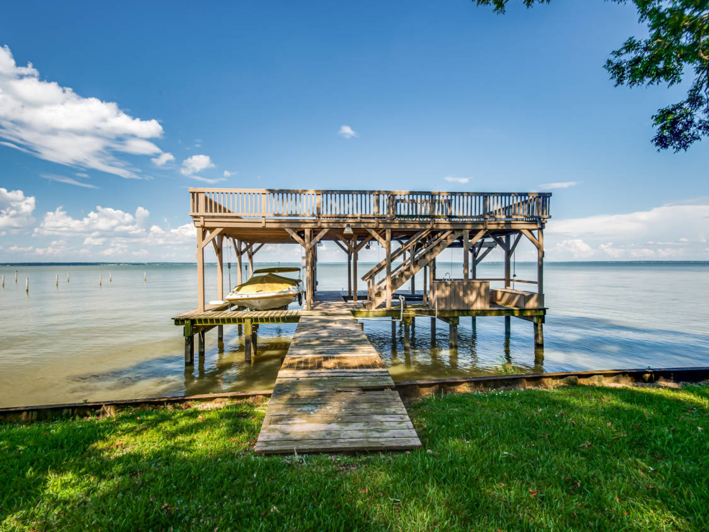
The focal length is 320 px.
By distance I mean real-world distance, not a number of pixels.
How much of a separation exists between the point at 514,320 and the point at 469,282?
12.8 metres

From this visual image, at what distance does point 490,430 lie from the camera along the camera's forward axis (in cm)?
444

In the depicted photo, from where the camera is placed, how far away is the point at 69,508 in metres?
3.03

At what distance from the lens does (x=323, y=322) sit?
440 inches

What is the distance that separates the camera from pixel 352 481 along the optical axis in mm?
3323

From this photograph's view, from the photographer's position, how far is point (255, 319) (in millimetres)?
12749

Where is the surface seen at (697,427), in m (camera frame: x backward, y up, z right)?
(-4.37, -2.26, 4.79)

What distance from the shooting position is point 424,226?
13.4 meters

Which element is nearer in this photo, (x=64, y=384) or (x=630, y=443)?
(x=630, y=443)

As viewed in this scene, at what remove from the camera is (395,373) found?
1169cm

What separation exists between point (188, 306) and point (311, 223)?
68.1 ft

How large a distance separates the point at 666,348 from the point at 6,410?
23056mm

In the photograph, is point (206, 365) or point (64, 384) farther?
point (206, 365)

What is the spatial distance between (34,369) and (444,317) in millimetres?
15956

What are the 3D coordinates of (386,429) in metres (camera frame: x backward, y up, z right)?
(-4.30, -2.20, 0.44)

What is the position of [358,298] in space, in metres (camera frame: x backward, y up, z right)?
(-18.12, -1.86, 0.26)

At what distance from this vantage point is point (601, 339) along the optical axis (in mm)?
16945

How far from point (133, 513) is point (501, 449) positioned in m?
3.87

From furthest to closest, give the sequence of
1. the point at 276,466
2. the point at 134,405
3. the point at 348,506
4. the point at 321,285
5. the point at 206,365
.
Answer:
the point at 321,285 > the point at 206,365 > the point at 134,405 > the point at 276,466 > the point at 348,506

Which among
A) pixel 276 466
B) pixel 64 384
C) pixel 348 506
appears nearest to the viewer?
pixel 348 506

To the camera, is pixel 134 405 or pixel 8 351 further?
pixel 8 351

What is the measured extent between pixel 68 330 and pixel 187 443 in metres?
20.5

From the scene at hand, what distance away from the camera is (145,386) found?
1051cm
